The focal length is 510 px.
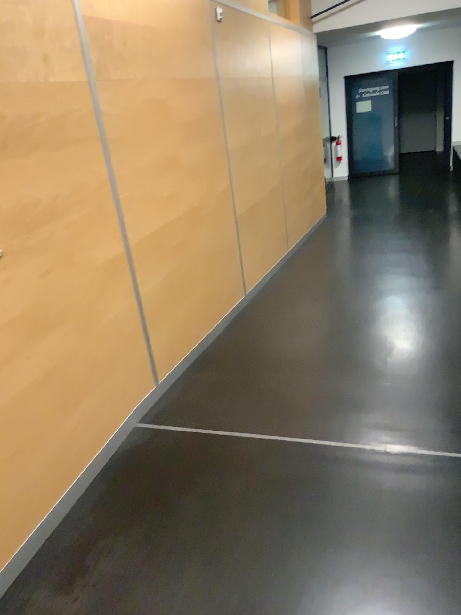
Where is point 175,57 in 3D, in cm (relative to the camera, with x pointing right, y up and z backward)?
(-31, 140, -293)

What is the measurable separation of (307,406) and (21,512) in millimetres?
1332

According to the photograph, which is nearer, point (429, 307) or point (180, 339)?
point (180, 339)

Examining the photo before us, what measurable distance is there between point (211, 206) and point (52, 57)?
168 cm

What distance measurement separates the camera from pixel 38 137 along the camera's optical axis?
1849mm

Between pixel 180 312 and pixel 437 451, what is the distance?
1.59m

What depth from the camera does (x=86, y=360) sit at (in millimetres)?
2137

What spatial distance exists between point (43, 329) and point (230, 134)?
2.53m

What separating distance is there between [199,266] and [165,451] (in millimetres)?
1365

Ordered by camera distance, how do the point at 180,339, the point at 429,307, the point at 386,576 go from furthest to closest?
1. the point at 429,307
2. the point at 180,339
3. the point at 386,576

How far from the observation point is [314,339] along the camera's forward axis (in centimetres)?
329

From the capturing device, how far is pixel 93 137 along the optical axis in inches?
85.7

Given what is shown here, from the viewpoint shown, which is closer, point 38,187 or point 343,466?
point 38,187

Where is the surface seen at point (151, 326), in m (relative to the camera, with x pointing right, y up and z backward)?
(-0.41, -0.14, -2.68)

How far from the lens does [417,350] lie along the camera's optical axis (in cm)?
295

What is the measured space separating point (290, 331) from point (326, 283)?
3.73 feet

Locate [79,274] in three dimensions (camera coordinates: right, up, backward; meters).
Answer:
(-0.62, 0.11, -2.09)

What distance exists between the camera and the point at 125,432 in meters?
2.40

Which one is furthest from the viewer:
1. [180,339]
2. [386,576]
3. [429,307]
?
[429,307]

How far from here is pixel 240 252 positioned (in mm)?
4086

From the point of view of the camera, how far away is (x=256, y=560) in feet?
5.48

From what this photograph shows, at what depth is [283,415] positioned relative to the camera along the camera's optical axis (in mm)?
2430
